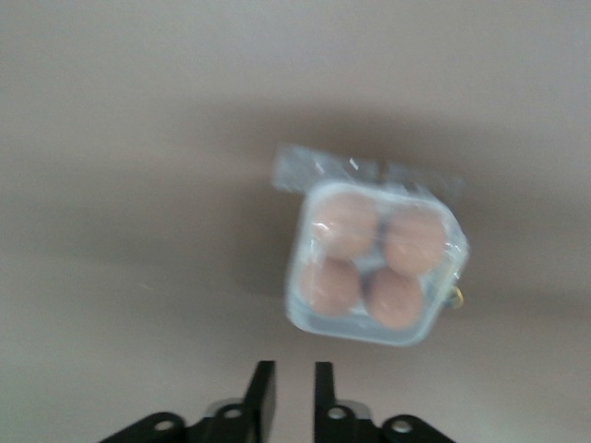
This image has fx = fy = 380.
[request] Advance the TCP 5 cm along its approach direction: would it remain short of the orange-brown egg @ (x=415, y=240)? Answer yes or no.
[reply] Yes.
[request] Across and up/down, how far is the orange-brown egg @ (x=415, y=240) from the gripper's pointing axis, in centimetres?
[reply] 7.1 cm right, 5.5 cm up.
